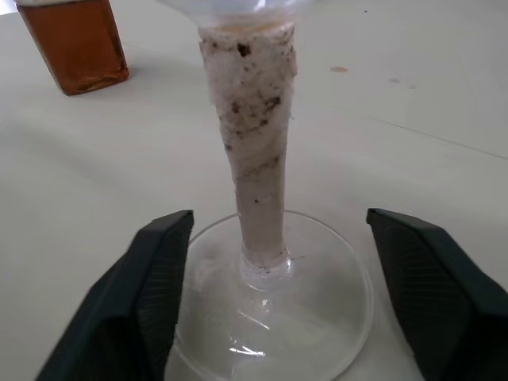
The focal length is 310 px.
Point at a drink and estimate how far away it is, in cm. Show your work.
Pixel: (75, 33)
Opposite edges: (39, 50), (116, 29)
Size in the image = √((116 - 39)² + (50 - 29)²) = 80 px
True size ≈ 5.8 cm
Distance = focal length · true size / size in the image = 310 · 5.8 / 80 = 22.5 cm
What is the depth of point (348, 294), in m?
0.107
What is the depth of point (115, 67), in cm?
25.6
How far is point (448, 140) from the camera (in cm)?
18.1
